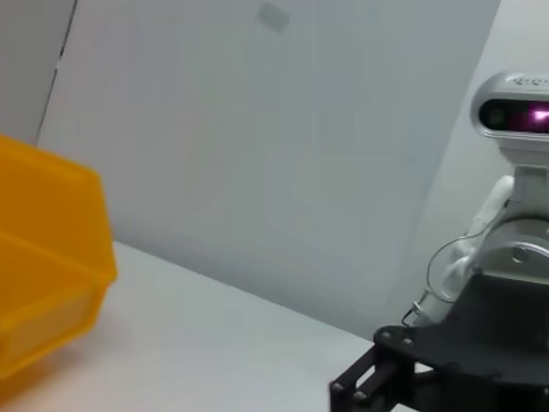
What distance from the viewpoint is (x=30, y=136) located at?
33.41 inches

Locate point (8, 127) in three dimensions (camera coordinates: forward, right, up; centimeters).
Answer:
(79.9, -25.7, 7.7)

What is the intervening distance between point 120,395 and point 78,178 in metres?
0.137

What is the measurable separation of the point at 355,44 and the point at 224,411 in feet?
1.309

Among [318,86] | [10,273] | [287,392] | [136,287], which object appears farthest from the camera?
[318,86]

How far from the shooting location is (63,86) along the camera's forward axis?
33.53 inches

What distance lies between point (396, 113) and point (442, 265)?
1299 millimetres

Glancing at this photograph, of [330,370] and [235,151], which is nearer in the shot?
[330,370]

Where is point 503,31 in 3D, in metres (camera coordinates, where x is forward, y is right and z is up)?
(2.367, 0.651, 0.496)

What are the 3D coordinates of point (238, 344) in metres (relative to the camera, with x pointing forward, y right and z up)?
(0.662, -0.029, -0.110)

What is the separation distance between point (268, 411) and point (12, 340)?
0.667 ft

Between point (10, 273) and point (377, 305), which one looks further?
point (377, 305)

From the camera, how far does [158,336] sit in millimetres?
623

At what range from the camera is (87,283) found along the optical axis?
50.2 centimetres

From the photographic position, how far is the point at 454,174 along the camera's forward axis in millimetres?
2473

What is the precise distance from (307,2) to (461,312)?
44.5cm

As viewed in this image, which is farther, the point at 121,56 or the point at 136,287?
the point at 121,56

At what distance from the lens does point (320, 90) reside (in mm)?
805

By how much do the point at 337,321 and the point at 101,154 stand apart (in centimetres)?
29.6

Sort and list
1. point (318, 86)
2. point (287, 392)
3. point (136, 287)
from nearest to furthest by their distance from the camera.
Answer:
1. point (287, 392)
2. point (136, 287)
3. point (318, 86)

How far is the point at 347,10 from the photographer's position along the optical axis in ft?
2.595

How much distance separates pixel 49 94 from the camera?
2.803ft

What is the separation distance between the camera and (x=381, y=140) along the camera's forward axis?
0.802 metres
